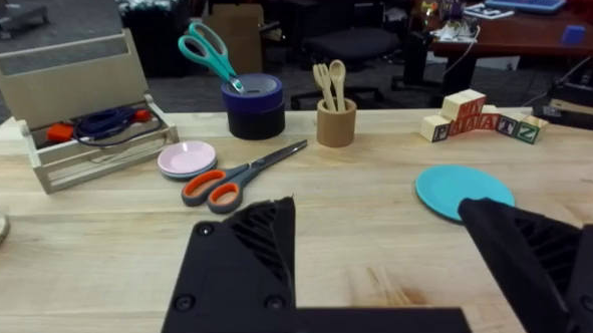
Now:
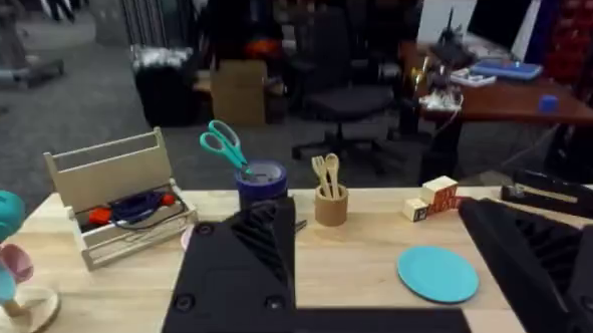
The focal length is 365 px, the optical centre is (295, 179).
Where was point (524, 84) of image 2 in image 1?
[544, 18]
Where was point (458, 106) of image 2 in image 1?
[473, 39]
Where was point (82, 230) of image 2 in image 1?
[38, 146]
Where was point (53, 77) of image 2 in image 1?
[37, 26]
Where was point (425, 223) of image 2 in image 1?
[446, 143]
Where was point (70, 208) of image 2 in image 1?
[24, 123]
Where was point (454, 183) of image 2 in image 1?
[481, 96]
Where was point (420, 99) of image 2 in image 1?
[432, 33]
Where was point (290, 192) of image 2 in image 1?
[287, 113]
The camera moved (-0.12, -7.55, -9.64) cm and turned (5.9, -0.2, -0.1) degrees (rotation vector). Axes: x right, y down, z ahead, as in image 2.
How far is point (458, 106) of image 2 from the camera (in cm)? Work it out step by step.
In image 1: (473, 39)
Lens distortion: small
With the camera's turn undone = (473, 39) rotated by (-5.9, 0.2, 0.1) degrees = (469, 81)
Shift in y = 81 - 106 = -25 px
Pixels from centre = 81 - 179 = -98 px
Depth = (focal length · move down - pixels from centre · move ahead) / shift = (365 · (-7.55) - (-98) · (-9.64)) / (-25) = (-2755.75 - 944.72) / (-25) = -3700.47 / (-25) = 148.0 cm
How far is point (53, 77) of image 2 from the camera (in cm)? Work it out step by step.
In image 1: (37, 26)
Lens distortion: small
With the camera's turn undone = (37, 26) rotated by (-5.9, 0.2, 0.1) degrees = (48, 68)
Shift in y = 68 - 77 = -9 px, too small to triangulate
Depth ≈ 475.9 cm
